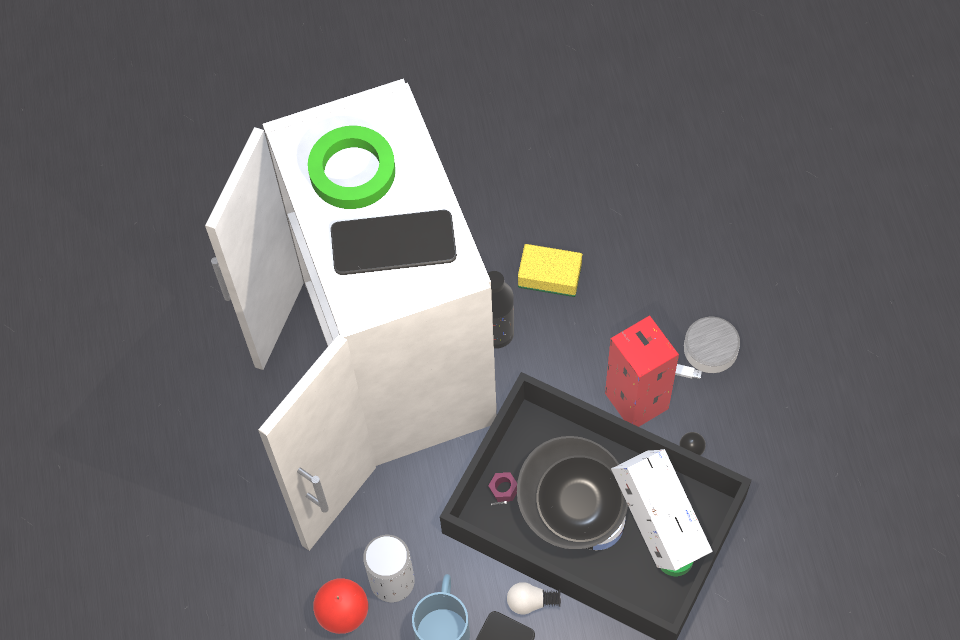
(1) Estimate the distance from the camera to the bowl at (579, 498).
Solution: Approx. 2.52 meters
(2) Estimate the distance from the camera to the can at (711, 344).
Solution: Approx. 2.64 meters
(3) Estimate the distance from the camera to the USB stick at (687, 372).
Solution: Approx. 2.65 meters
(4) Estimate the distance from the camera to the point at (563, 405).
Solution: Approx. 2.59 meters
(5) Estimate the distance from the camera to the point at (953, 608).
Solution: Approx. 2.49 meters
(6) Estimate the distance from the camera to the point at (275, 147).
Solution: Approx. 2.32 meters
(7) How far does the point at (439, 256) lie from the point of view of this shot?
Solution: Approx. 2.23 meters
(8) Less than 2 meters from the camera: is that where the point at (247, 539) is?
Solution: No
